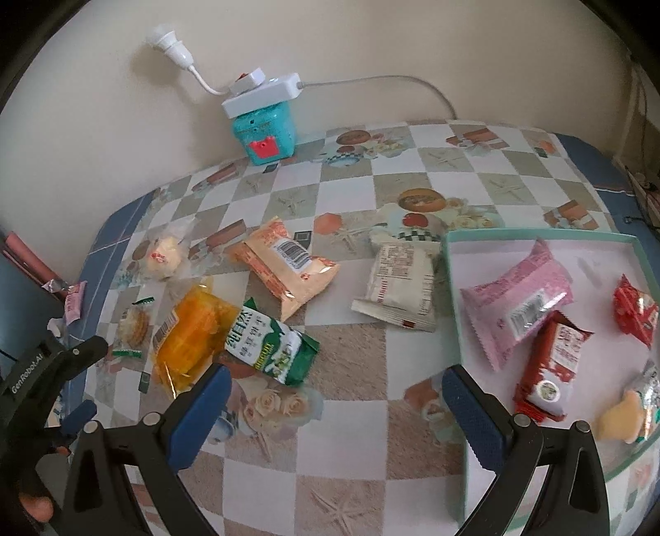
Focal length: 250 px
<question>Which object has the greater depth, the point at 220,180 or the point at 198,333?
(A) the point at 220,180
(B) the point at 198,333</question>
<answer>A</answer>
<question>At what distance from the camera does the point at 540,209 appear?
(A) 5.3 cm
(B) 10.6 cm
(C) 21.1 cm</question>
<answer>C</answer>
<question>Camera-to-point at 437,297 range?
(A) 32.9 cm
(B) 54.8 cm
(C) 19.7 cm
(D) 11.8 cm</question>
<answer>C</answer>
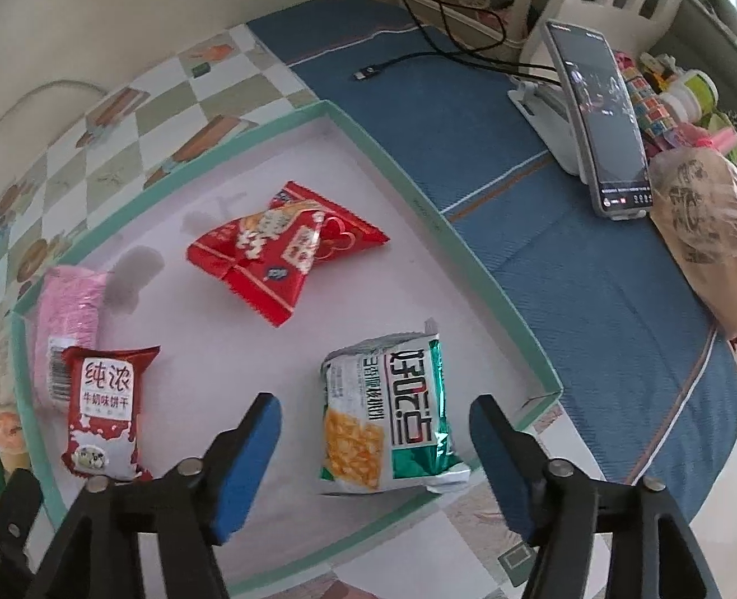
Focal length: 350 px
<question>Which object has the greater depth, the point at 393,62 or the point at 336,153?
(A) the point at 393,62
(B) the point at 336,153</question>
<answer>A</answer>
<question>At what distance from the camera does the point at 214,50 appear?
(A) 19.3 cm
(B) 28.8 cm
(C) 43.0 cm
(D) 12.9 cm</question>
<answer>B</answer>
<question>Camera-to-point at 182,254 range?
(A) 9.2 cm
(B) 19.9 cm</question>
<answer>B</answer>
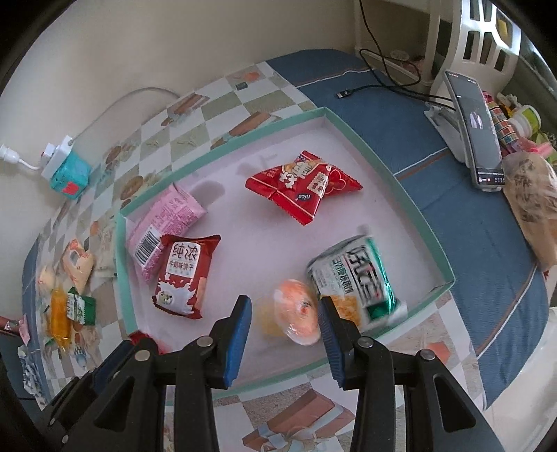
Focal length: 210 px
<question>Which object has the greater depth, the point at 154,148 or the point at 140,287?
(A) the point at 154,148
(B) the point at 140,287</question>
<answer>A</answer>
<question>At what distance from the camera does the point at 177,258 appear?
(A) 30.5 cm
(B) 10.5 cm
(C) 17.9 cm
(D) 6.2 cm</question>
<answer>C</answer>
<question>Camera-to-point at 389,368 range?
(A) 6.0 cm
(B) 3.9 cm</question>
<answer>A</answer>
